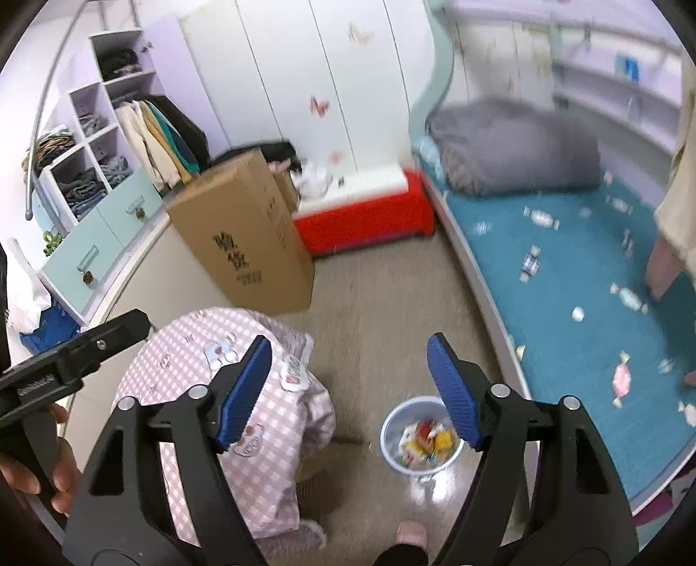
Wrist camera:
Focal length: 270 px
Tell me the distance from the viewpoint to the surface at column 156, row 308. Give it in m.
0.92 m.

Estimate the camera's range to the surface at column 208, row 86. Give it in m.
1.21 m.

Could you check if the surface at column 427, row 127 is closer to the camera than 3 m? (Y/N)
Y.

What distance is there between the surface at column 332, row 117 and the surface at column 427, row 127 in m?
0.58 m.

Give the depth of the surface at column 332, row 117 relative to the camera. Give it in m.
1.44 m.

